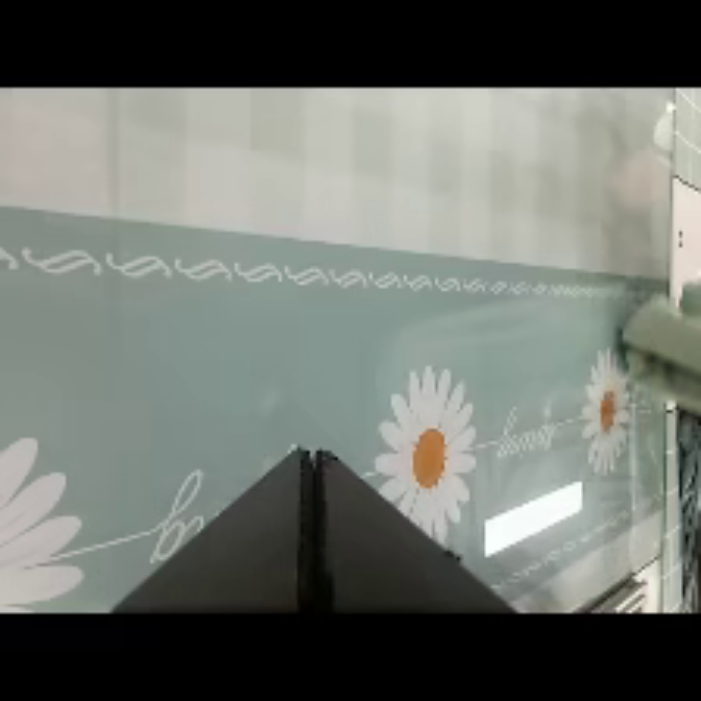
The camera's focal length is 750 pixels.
Q: Give me the depth of the point at (98,593). A rough figure will do.
A: roughly 30 cm
Q: Say the depth of the point at (470,373). A rough figure will do.
A: roughly 52 cm
Q: Give the depth of the point at (392,167) relative to the camera. A rough figure will do.
A: roughly 44 cm
Q: Depth of the point at (586,424) from the viewer? A rough figure will do.
A: roughly 67 cm
Q: does the point at (542,370) sit closer to the lens than the point at (35,436) does
A: no
Q: What's the range from the camera to the point at (358,189)? A rough figure will do.
A: roughly 42 cm
